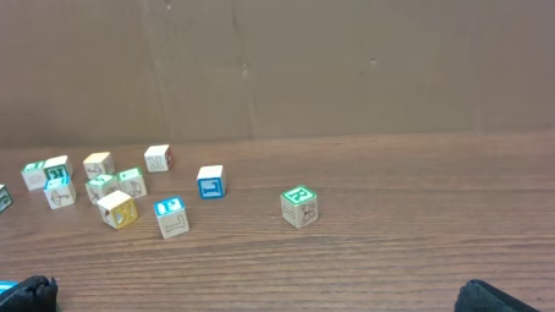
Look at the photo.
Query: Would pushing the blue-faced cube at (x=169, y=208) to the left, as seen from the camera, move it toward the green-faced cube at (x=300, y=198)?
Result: No
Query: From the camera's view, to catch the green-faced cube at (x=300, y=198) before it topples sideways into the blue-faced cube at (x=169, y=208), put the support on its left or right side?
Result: Left
